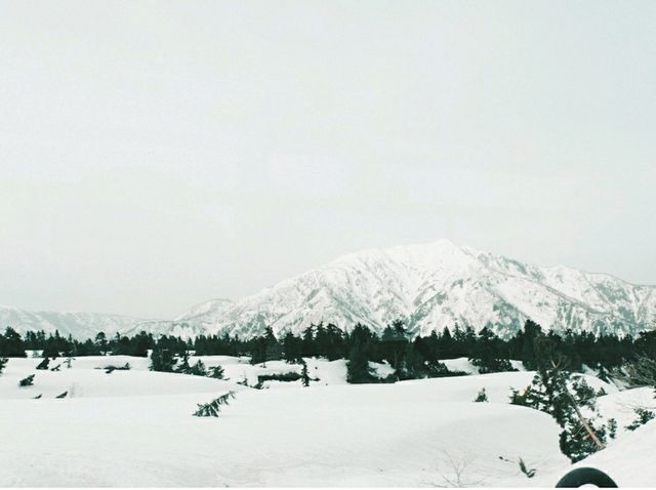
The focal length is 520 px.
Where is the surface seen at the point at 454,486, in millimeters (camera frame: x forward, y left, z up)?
(19172, -4690, -8944)

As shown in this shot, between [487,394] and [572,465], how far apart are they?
50.5 m

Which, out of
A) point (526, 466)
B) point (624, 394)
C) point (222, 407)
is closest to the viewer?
point (526, 466)

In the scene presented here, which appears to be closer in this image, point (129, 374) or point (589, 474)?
point (589, 474)

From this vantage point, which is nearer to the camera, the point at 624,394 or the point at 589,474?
the point at 589,474

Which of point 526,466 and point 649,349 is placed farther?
point 649,349

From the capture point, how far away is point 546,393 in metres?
39.0

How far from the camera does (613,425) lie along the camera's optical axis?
42094 mm

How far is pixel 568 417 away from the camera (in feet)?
115

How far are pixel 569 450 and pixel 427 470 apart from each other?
1353cm

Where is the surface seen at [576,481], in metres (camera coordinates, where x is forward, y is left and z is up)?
(5.38, -2.58, -2.46)

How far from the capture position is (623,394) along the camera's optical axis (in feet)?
196

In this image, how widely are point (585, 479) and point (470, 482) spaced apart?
17437 millimetres

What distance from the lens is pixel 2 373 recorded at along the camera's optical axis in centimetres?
5500

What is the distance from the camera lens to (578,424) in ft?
115

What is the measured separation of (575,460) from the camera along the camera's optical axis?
89.0 feet

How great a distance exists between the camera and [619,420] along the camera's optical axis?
5069 cm

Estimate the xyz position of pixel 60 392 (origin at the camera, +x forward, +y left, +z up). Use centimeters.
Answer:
(5169, 2667, -1469)

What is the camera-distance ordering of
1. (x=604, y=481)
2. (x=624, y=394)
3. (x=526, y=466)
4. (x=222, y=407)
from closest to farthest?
(x=604, y=481) → (x=526, y=466) → (x=222, y=407) → (x=624, y=394)

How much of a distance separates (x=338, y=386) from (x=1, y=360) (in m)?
36.9

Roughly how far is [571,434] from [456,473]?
1746 centimetres

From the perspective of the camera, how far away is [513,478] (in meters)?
23.4

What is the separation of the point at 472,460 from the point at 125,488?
651 inches
